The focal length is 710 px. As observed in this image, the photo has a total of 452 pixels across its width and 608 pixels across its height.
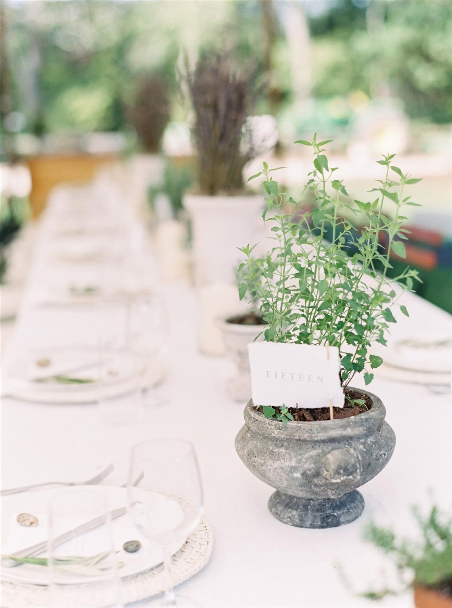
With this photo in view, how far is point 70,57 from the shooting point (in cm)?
2208

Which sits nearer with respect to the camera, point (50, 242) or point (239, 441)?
point (239, 441)

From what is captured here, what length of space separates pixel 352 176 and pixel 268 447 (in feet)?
39.6

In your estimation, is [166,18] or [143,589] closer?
[143,589]

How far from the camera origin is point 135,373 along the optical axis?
1314 mm

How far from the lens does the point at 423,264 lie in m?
2.56

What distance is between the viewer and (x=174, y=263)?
8.27 ft

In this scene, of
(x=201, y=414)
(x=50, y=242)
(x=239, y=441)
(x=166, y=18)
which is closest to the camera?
(x=239, y=441)

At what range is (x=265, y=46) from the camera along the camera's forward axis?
5.59m

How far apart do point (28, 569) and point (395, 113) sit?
717 inches

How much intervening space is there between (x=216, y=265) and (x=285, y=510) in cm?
123

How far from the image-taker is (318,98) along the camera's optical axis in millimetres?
23766

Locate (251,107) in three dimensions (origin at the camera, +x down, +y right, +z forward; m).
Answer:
(-0.54, 0.07, 1.98)

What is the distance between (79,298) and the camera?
2076 millimetres

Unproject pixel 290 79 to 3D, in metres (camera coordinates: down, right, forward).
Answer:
(-7.16, 2.07, 22.75)

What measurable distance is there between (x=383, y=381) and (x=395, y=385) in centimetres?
2

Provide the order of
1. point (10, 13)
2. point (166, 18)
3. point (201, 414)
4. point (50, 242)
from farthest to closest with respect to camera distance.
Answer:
1. point (166, 18)
2. point (10, 13)
3. point (50, 242)
4. point (201, 414)

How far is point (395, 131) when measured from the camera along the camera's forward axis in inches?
686

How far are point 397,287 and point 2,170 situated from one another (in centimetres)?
1237

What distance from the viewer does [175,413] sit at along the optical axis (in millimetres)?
1260

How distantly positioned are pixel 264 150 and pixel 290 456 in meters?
1.38

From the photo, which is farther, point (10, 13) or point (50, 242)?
point (10, 13)

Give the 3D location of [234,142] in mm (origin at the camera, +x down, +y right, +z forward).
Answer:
(-450, 23, 1987)
